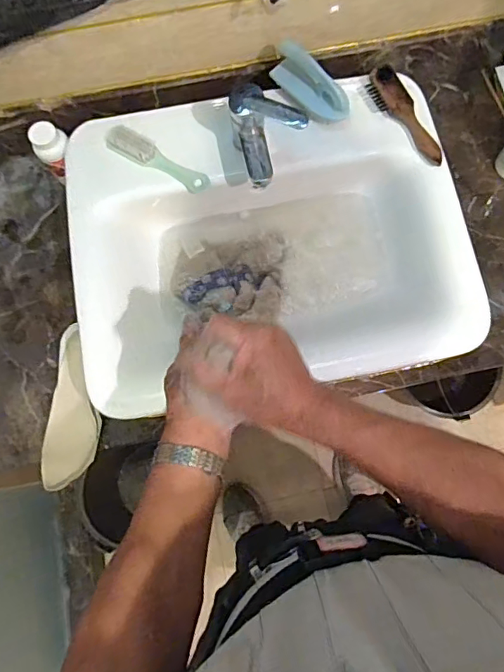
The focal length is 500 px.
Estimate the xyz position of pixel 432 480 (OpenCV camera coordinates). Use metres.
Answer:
(0.145, 0.113, 0.399)

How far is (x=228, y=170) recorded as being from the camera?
0.715m

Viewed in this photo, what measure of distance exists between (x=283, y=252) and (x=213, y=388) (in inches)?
14.33

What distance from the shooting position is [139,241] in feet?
2.438

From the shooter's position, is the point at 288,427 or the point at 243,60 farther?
the point at 243,60

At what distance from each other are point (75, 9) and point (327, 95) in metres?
0.329

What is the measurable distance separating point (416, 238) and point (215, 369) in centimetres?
40.5

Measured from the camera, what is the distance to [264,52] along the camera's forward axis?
2.412 feet

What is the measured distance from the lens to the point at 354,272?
74.6 centimetres

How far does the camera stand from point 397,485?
410 mm

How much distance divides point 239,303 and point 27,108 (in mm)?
434

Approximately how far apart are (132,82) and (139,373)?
0.444 m

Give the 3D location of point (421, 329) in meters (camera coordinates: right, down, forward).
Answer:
(0.231, -0.011, 0.666)

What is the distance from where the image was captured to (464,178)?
78.2 cm

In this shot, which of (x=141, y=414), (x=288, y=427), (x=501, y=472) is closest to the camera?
(x=501, y=472)

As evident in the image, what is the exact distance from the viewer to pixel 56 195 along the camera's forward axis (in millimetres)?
835

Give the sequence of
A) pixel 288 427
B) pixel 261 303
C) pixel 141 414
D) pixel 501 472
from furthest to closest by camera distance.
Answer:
pixel 261 303 → pixel 141 414 → pixel 288 427 → pixel 501 472

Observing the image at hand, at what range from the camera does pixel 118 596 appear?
405mm

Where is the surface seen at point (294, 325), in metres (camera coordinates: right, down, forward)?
(0.064, -0.018, 0.725)

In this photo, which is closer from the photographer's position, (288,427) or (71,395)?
(288,427)

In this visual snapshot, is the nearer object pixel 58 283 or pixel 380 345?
pixel 380 345

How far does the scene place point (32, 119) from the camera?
2.524 ft

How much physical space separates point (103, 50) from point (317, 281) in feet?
1.499
